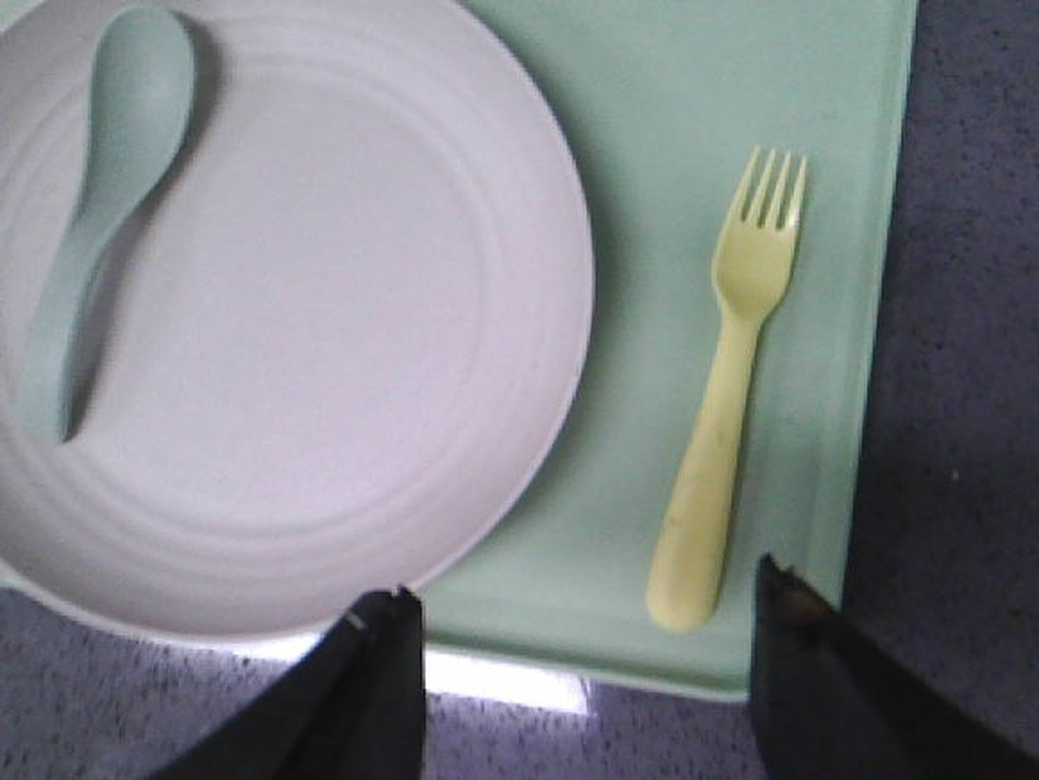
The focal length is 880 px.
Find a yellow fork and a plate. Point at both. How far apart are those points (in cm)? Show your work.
Yellow fork: at (753, 260), depth: about 29.4 cm
Plate: at (344, 312), depth: about 30.4 cm
Offset across the image: about 14.0 cm
Depth offset = 30.4 - 29.4 = 1.0 cm
Total distance = sqrt(offset across the image^2 + depth offset^2) = sqrt(14.0^2 + 1.0^2) = 14.0 cm
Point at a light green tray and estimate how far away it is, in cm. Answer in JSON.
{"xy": [662, 90], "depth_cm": 30.7}
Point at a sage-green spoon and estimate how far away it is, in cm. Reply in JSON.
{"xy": [145, 54], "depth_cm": 31.5}
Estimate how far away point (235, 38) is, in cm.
31.5
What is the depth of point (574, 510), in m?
0.294
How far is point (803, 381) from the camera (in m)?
0.294
